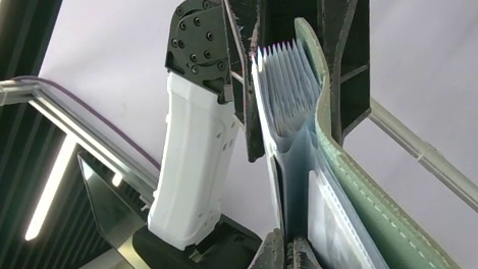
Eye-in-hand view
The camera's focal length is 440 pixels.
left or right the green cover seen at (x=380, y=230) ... right
